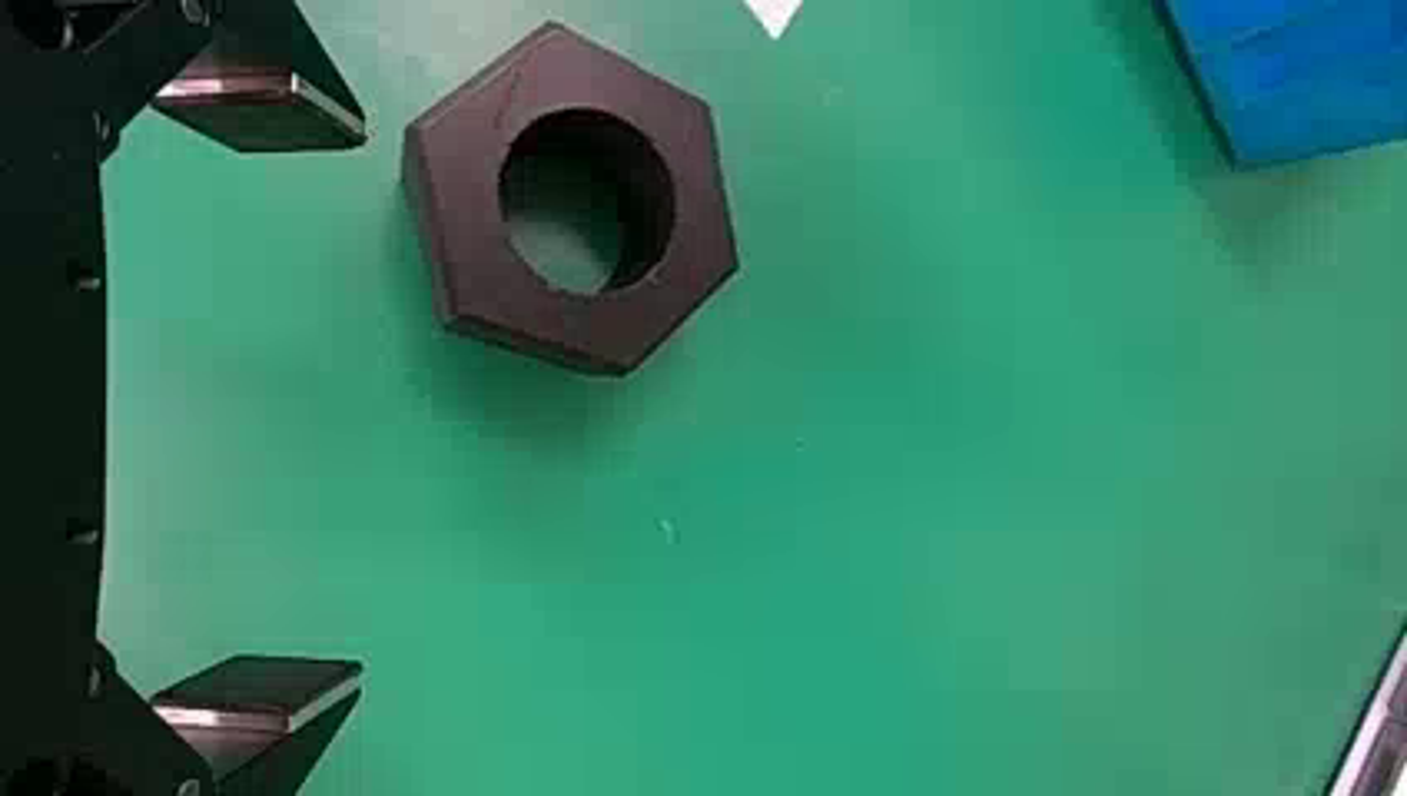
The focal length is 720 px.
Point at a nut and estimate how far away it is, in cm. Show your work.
Pixel: (559, 94)
Edges: (439, 309), (709, 106)
Size in the image = √((709 - 439)² + (309 - 106)²) = 338 px
Physical size ≈ 9.9 cm
Depth = focal length · physical size / size in the image = 720 · 9.9 / 338 = 21.1 cm
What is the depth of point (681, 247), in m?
0.21
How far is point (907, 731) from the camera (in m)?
0.32
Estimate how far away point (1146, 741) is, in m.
0.40
